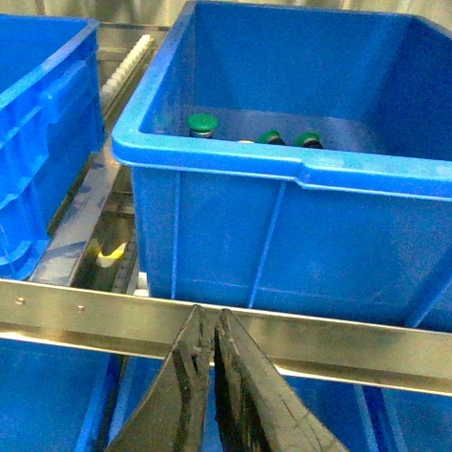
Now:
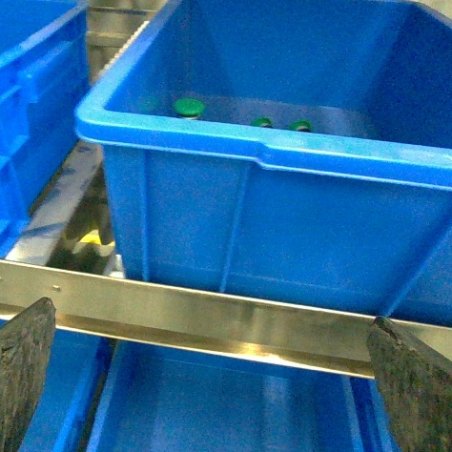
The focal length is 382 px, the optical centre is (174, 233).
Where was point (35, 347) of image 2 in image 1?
on the gripper
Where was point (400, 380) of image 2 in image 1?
on the gripper
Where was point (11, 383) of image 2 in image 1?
on the gripper
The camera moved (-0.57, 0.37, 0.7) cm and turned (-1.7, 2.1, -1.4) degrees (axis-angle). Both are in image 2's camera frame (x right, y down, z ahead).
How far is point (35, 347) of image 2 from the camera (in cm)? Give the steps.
Match in image 1: it moves with the camera, so can't triangulate
Estimated depth ≈ 8.8 cm
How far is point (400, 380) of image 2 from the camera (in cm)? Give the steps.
Match in image 1: it moves with the camera, so can't triangulate
Estimated depth ≈ 8.9 cm
